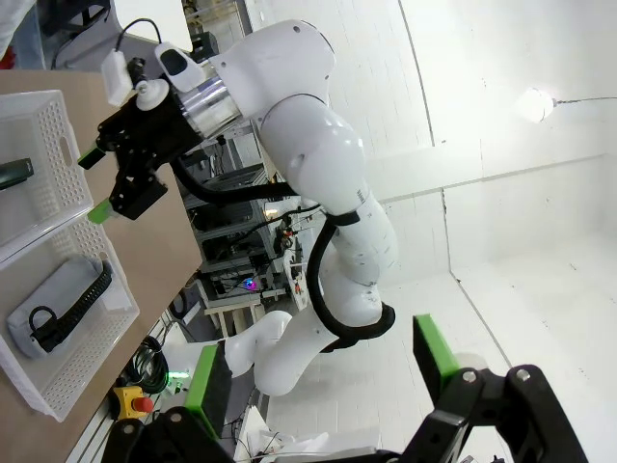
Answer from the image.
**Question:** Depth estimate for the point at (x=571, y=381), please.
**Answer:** about 1.99 meters

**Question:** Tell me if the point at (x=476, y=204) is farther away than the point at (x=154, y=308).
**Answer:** yes

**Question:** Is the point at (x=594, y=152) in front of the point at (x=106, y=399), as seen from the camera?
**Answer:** no

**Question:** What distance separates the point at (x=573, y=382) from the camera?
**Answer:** about 1.97 meters

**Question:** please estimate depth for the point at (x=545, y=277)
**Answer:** about 3.27 meters

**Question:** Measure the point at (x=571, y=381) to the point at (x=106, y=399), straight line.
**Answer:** about 2.92 meters

